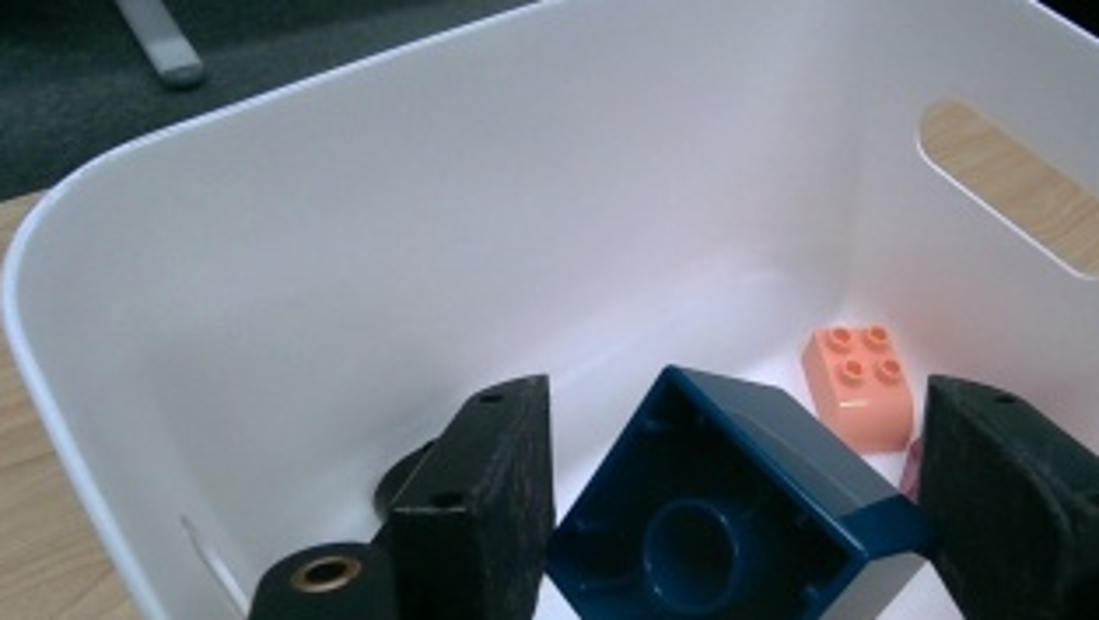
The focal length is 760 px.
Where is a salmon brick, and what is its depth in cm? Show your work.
Pixel: (862, 383)
Endpoints: (839, 327), (883, 456)
Apparent size = √((883 - 839)² + (456 - 327)²) = 136 px
Actual size ≈ 5.4 cm
Depth = focal length · actual size / apparent size = 760 · 5.4 / 136 = 30.2 cm
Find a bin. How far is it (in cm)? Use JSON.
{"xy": [449, 201], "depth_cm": 20.3}
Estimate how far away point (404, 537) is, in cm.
6.8
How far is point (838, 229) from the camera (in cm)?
31.5
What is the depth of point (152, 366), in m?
0.160
